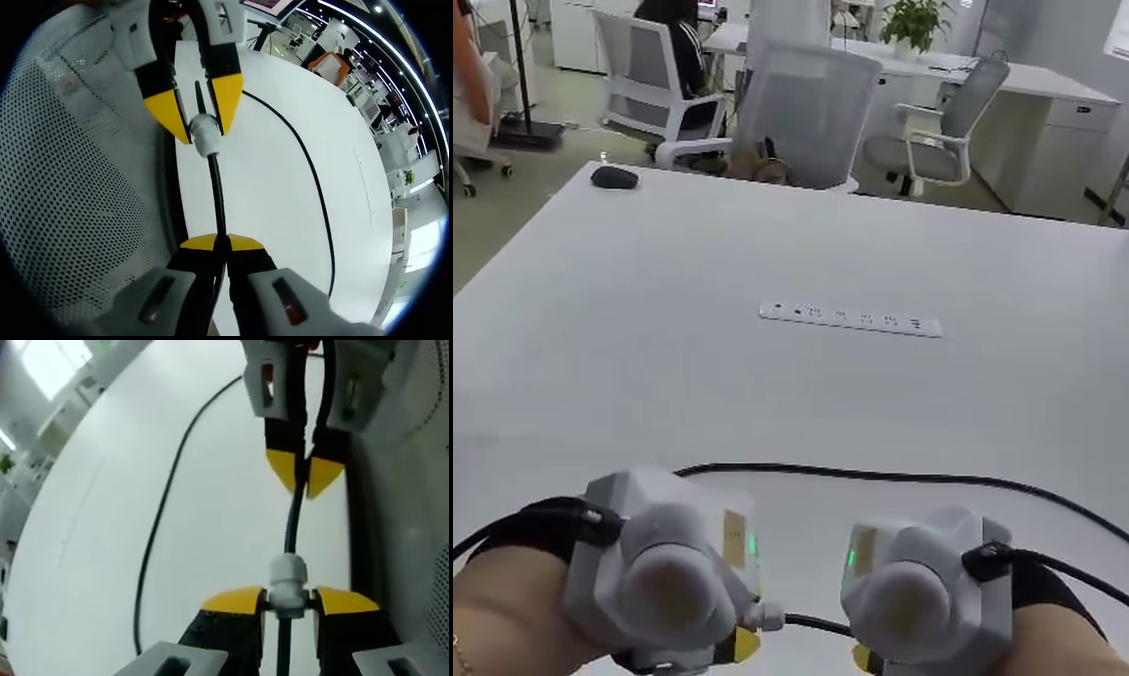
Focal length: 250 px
In this image, the depth of the gland @ <289, 583> is roughly 0.112 metres.
In this image, the depth of pixel <217, 394> is roughly 0.464 metres.
In this image, the depth of pixel <174, 360> is roughly 0.792 metres.
In this image, the depth of pixel <168, 353> is roughly 0.920 metres.
In this image, the depth of pixel <207, 553> is roughly 0.282 metres.
In this image, the depth of pixel <132, 502> is roughly 0.413 metres.
